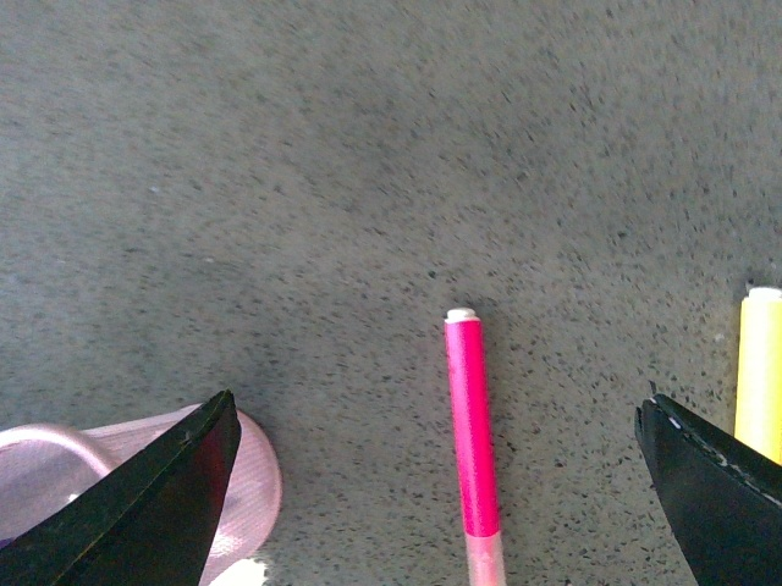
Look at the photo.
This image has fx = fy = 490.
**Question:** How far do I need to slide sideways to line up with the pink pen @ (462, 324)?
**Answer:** Estimate: 23 mm to the right.

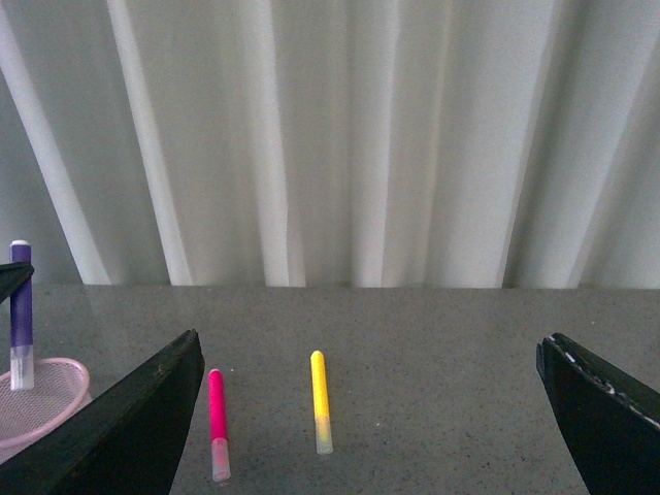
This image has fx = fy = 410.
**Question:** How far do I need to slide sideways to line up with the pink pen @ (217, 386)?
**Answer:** Estimate: 136 mm to the left.

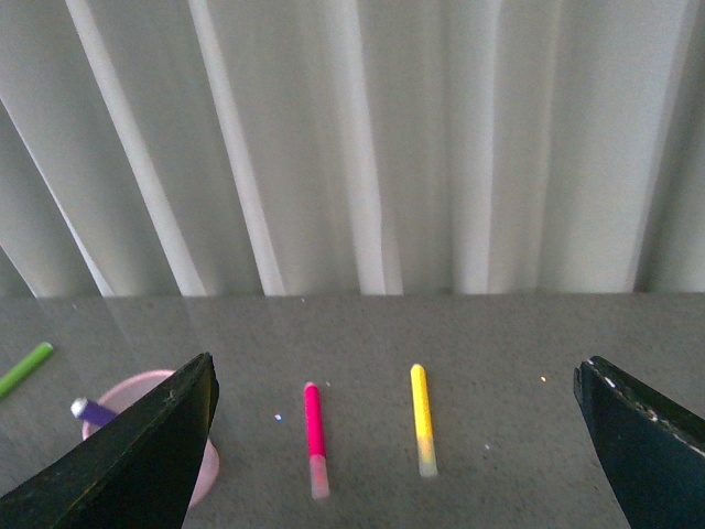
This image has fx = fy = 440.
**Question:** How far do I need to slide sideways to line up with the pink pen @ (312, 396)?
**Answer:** Estimate: 54 mm to the left.

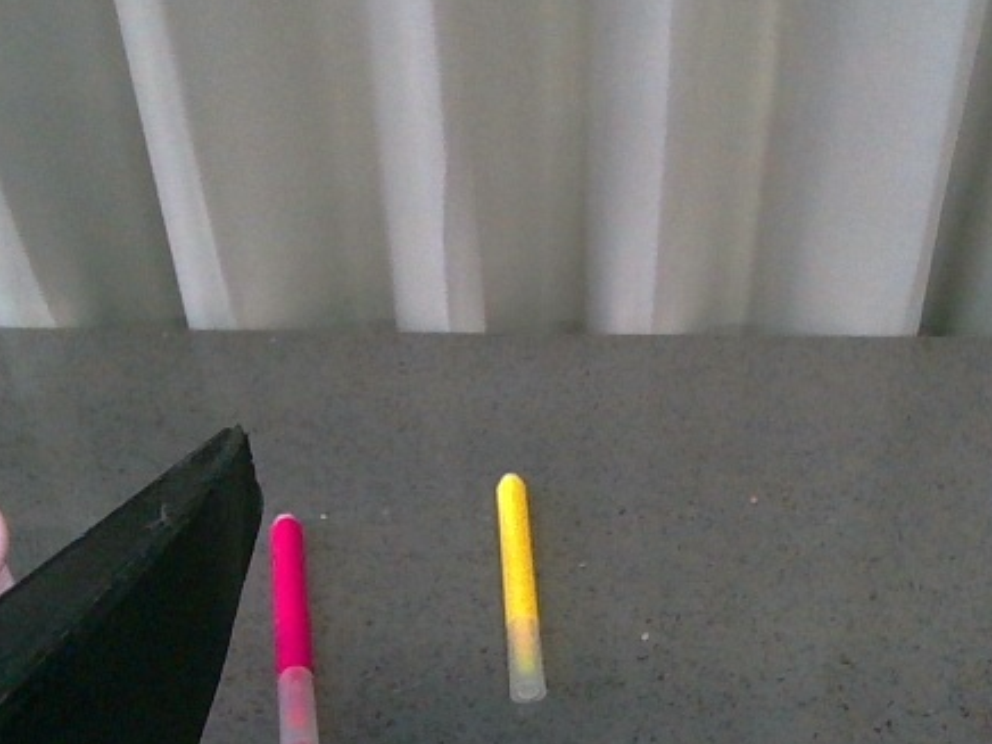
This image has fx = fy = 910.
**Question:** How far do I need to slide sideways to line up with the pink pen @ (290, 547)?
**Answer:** Estimate: 137 mm to the left.

